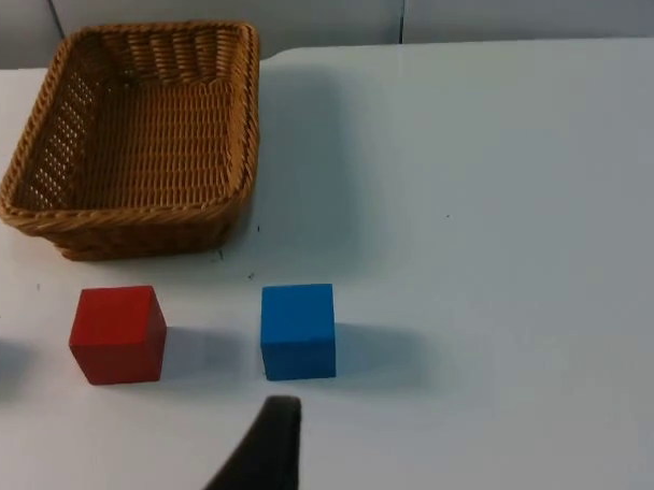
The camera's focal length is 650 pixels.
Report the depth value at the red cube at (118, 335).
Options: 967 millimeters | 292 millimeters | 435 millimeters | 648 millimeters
435 millimeters
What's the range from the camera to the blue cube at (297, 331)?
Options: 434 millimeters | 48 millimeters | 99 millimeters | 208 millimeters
434 millimeters
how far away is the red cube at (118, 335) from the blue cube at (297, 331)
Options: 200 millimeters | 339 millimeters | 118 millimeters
118 millimeters
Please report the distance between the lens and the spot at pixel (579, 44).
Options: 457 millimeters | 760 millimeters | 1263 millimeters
760 millimeters
